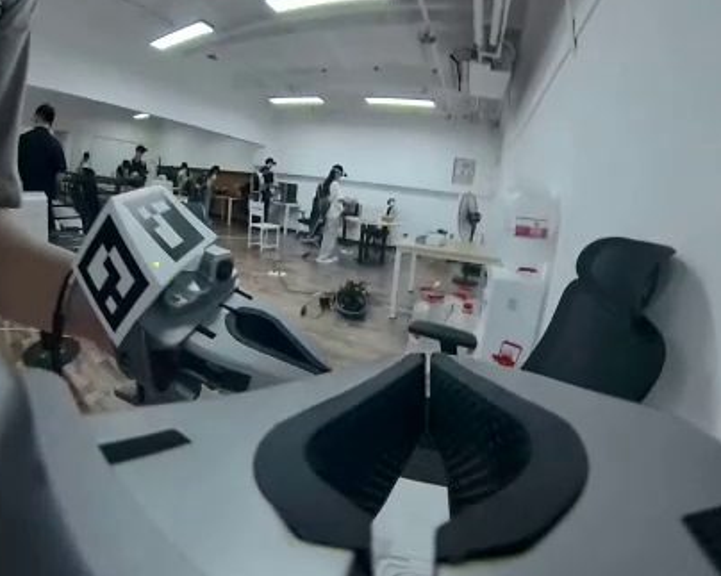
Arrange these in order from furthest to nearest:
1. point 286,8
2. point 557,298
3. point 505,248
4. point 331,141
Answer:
point 331,141
point 286,8
point 505,248
point 557,298

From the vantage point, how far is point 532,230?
3.881 feet

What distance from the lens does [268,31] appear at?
306.4cm

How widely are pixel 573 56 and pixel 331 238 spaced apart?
4641 millimetres

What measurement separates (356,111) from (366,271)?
3427 millimetres

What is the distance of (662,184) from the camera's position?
338 millimetres

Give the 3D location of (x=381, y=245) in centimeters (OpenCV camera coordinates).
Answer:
(38.1, -81.9, 520.6)

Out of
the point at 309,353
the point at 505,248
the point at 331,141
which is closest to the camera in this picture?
the point at 309,353

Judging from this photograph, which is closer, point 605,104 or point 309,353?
point 309,353

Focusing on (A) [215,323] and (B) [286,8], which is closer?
(A) [215,323]

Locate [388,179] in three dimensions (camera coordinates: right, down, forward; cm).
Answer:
(49.6, -217.5, 513.5)

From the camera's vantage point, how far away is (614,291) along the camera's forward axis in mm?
442

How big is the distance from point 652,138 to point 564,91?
3.375 ft

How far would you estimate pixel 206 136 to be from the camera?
18.261 ft

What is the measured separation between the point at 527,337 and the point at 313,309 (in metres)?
2.184

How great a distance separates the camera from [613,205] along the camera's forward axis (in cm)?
57.8

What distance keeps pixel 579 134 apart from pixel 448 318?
4.986 feet

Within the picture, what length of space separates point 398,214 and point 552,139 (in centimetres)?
413.9

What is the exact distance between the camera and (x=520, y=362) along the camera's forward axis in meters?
1.227

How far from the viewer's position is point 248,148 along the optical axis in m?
5.985

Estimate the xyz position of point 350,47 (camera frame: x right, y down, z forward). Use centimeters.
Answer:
(-38.5, -372.2, 330.6)

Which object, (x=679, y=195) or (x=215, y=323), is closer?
(x=215, y=323)

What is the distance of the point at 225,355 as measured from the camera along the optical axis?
175mm
